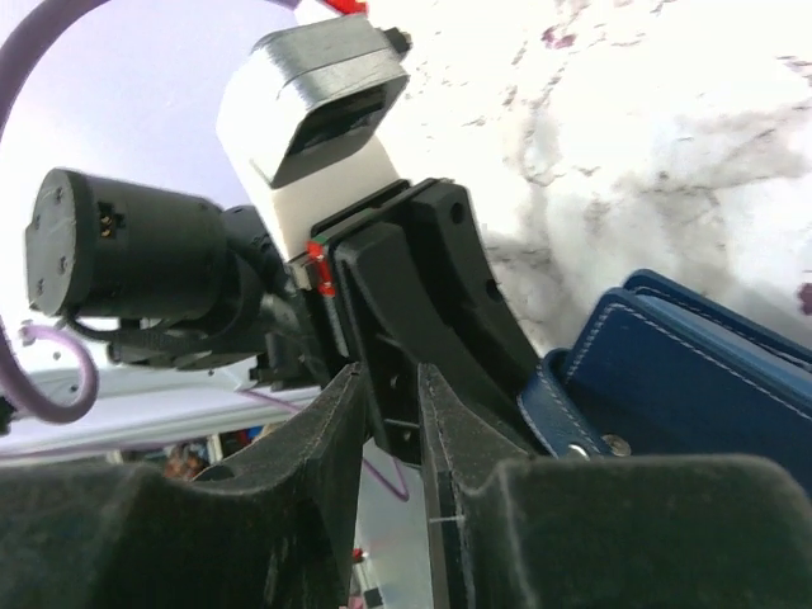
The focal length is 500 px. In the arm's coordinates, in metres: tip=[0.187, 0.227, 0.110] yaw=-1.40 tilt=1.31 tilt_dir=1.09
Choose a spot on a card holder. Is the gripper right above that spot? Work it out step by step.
Card holder: at (685, 368)
Where the gripper would land: (656, 337)
Gap right in the image ≈ 0.051 m
Gap up in the image ≈ 0.012 m (measured parallel to the ground, though from here the point appears below the landing spot)
Image right, in the arm's axes = (cos(yaw), sin(yaw)) = (cos(-1.40), sin(-1.40)) = (0.170, -0.985)
Image up, in the arm's axes = (-sin(yaw), cos(yaw)) = (0.985, 0.170)
Move = gap right · image right + gap up · image up = 0.051 · (0.170, -0.985) + 0.012 · (0.985, 0.170) = (0.020, -0.048) m
New position = tip + move = (0.187, 0.227) + (0.020, -0.048) = (0.207, 0.179) m
Length of the move = √(0.020² + (-0.048)²) = 0.052 m
Lined up (within 0.02 m)? 0.052 ≥ 0.02, so no
